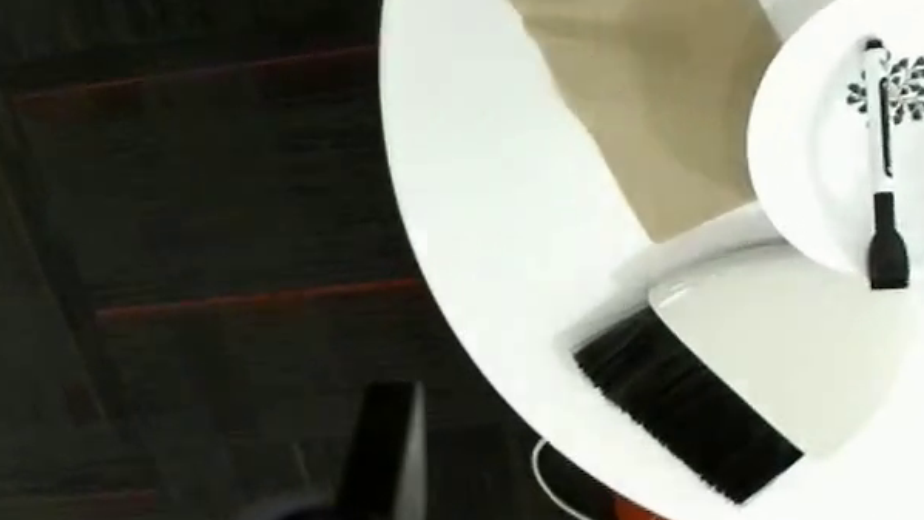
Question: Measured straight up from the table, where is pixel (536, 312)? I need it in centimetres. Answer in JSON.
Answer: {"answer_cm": 0.0}

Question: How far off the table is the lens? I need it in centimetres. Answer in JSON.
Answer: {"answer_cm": 55.9}

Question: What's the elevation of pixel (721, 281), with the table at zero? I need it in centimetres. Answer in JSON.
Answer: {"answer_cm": 2.1}

